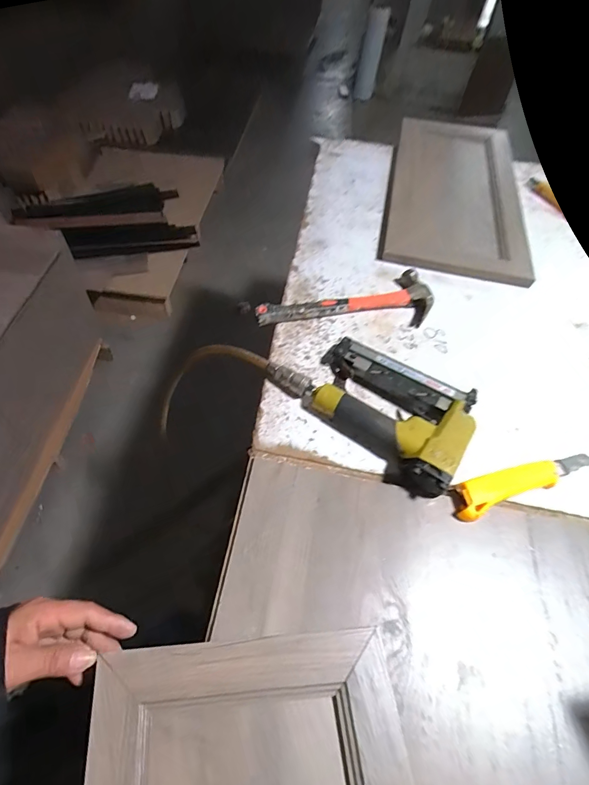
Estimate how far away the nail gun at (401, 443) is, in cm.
46.3
